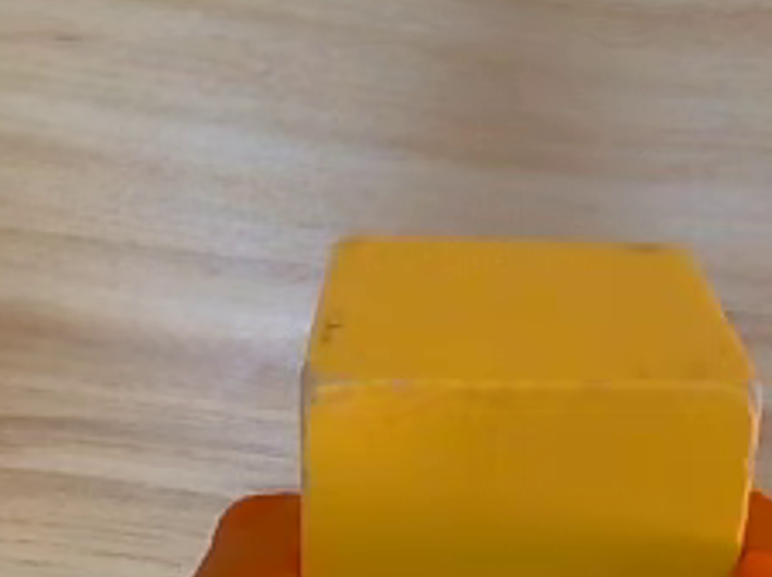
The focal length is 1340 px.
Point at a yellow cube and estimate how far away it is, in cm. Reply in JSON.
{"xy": [527, 407], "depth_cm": 11.7}
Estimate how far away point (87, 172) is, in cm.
23.5
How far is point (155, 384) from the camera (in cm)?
24.8
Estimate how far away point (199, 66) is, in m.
0.228
